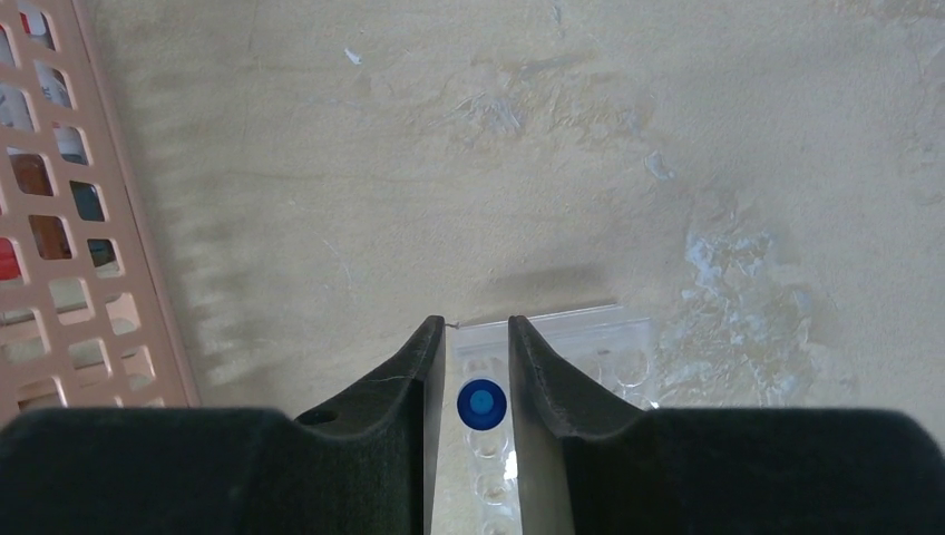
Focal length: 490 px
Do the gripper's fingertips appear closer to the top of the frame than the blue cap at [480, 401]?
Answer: Yes.
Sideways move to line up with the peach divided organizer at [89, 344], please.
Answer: Just about 13.2 centimeters left.
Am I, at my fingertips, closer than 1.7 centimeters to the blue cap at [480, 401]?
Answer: no
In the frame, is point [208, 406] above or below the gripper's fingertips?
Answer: In the frame, point [208, 406] is below the gripper's fingertips.
